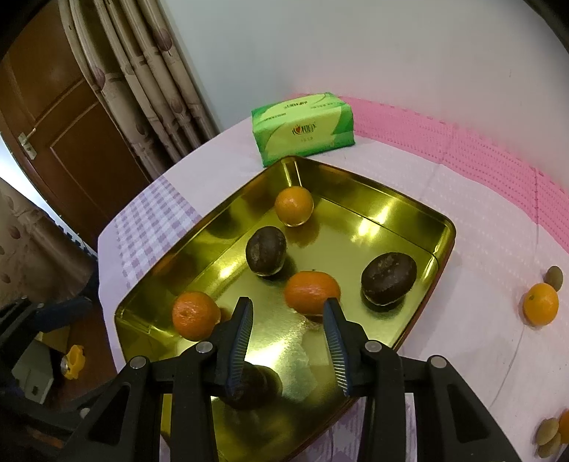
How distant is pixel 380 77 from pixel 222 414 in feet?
1.752

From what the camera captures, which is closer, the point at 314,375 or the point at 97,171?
the point at 314,375

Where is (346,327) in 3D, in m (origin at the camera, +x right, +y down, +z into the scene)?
(0.026, 0.040, 0.086)

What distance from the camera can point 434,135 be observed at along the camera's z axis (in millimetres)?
275

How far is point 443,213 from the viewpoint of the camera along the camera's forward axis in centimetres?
18.8

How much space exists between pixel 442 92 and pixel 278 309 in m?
0.414

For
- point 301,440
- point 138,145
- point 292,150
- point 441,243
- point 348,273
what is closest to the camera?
point 301,440

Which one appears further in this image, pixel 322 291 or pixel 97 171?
pixel 97 171

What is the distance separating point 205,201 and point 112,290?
0.185m

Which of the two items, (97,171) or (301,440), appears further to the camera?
(97,171)

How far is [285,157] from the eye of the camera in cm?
22.1

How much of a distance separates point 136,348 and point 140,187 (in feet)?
3.943

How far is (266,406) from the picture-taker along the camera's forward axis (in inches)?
4.91

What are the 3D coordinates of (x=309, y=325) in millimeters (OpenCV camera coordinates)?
(18, 70, 158)

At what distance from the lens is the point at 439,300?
0.140 m

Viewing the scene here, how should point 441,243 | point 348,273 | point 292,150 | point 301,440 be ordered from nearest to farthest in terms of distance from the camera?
point 301,440 → point 441,243 → point 348,273 → point 292,150

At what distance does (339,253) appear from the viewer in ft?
0.627

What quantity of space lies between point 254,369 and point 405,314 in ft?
0.374

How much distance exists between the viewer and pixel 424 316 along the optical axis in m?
0.136

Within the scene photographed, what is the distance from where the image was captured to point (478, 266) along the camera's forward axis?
143mm

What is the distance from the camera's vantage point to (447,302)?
137 mm

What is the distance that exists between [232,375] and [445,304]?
0.157 meters

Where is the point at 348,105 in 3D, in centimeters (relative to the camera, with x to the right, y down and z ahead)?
(8.2, -16.3, 25.5)
